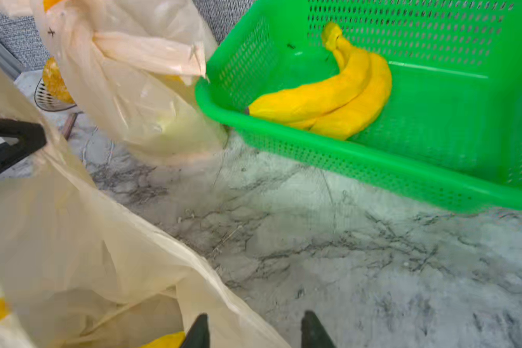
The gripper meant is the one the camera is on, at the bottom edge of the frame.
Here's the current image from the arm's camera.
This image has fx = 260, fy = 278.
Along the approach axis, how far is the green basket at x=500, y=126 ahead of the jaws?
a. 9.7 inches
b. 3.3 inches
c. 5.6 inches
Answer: a
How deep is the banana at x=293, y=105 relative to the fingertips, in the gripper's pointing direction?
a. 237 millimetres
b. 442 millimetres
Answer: a
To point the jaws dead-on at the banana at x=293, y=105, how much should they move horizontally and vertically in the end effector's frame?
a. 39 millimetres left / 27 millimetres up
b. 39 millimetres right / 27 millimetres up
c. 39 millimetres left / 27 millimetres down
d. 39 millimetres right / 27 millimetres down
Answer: b
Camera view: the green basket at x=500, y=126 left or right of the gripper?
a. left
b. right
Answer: b
